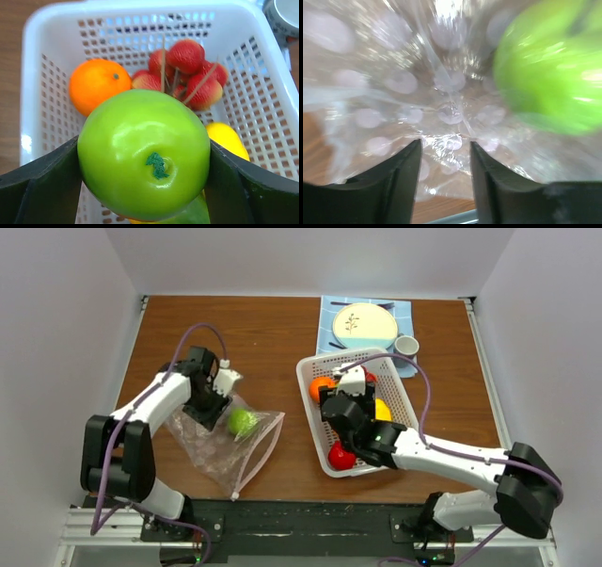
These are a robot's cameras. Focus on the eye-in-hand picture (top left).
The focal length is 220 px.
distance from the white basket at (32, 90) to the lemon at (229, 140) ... 204 mm
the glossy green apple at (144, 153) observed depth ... 98 mm
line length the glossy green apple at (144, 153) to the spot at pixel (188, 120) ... 31 mm
